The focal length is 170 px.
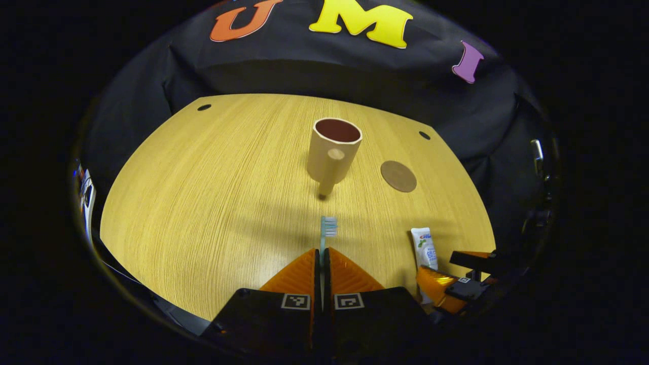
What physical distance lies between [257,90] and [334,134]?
1.561 ft

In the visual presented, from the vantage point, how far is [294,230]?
0.209 m

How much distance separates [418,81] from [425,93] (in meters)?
0.063

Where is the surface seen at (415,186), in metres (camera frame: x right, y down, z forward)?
(0.195, 0.002, 0.303)

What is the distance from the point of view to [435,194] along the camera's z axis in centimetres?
30.2

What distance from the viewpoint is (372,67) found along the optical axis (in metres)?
0.399

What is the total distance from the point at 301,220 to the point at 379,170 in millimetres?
195

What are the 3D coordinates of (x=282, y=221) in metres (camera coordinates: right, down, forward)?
(-0.056, 0.056, 0.214)

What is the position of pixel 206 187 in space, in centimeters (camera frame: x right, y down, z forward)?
(-19.2, 0.3, 21.8)

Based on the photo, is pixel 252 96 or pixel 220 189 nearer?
pixel 220 189

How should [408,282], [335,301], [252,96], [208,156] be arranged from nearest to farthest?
[335,301]
[408,282]
[208,156]
[252,96]

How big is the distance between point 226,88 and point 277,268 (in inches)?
27.86

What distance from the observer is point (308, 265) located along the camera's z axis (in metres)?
0.113

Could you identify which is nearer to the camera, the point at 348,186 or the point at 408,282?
the point at 408,282

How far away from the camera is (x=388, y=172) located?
0.314m

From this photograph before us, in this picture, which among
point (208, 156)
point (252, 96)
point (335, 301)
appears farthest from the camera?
point (252, 96)

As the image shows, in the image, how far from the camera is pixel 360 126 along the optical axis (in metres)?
0.418

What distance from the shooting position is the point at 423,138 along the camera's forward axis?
469 millimetres

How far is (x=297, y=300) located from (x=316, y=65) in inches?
25.05

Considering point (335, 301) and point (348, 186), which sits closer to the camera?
point (335, 301)

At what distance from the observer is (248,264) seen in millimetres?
165

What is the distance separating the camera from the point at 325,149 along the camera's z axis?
0.708ft

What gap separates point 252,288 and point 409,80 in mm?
767
